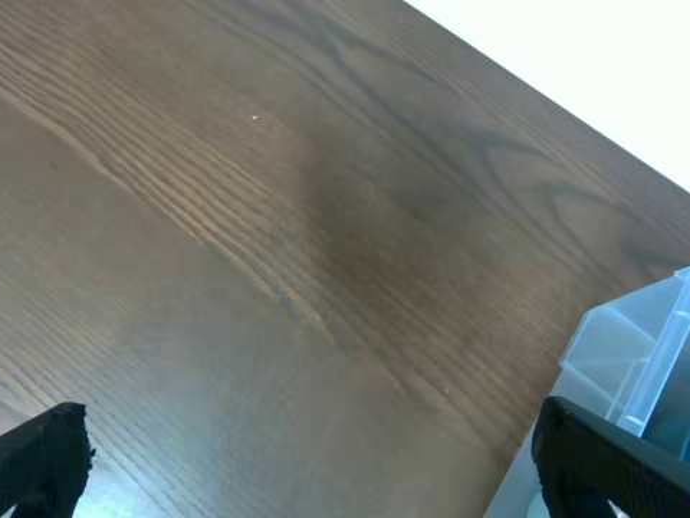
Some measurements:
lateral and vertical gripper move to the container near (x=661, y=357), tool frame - right: 8.9 inches, down: 4.3 inches
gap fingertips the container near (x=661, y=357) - 11.8 inches
